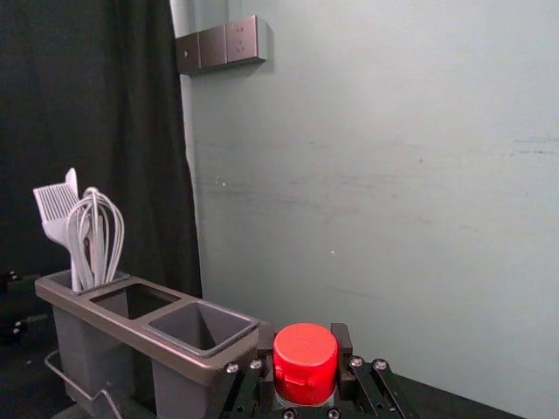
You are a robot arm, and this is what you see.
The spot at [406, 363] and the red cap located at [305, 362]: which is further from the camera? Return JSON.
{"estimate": "spot at [406, 363]"}

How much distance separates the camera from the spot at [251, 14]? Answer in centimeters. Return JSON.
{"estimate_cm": 77.6}

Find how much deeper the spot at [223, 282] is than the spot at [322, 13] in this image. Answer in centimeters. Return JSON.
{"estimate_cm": 29.9}

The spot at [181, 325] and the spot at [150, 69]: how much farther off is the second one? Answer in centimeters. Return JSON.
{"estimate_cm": 58.8}

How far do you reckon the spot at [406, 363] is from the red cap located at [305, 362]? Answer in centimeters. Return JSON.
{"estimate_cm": 71.1}

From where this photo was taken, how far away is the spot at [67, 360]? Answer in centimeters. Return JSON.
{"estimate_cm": 31.5}

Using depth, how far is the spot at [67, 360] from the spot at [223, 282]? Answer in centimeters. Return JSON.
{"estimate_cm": 67.7}

